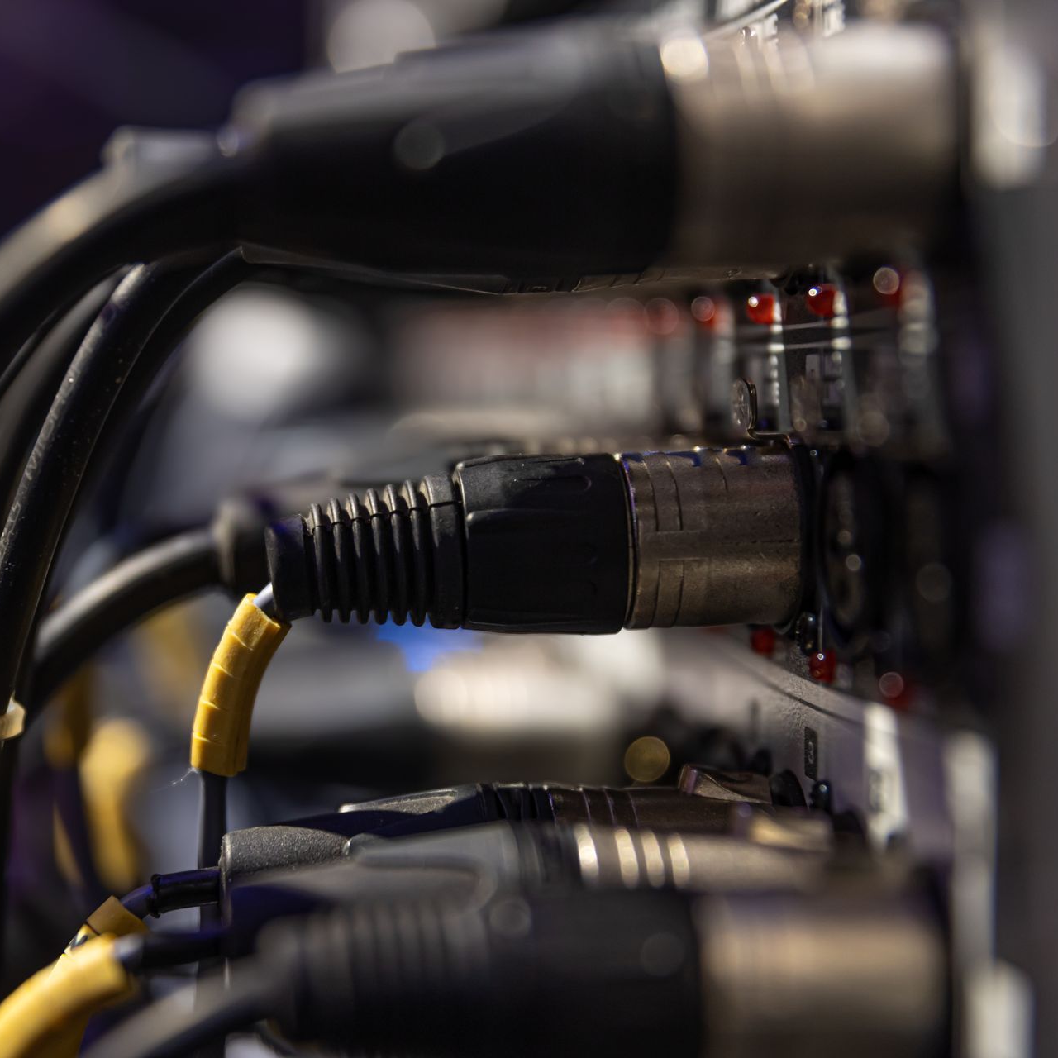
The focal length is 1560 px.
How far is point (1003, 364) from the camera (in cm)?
11.9
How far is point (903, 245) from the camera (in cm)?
13.1
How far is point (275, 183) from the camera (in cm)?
13.2
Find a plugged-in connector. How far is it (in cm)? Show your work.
Position in the image: (559, 543)
Edge pixels: (268, 562), (802, 529)
Size in pixels = sqrt((802 - 268)^2 + (562 - 529)^2) = 535 px
True size ≈ 5.3 cm
Depth = focal length * true size / size in pixels = 1560 * 5.3 / 535 = 15.5 cm
